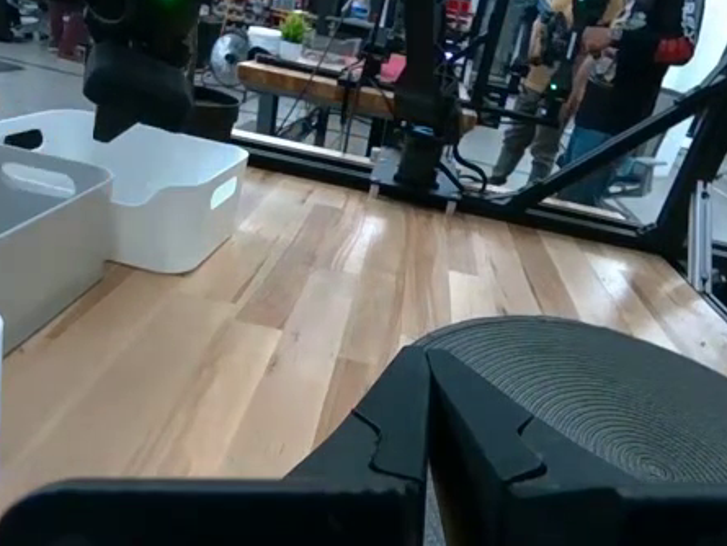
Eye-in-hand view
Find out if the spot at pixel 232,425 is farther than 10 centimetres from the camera yep
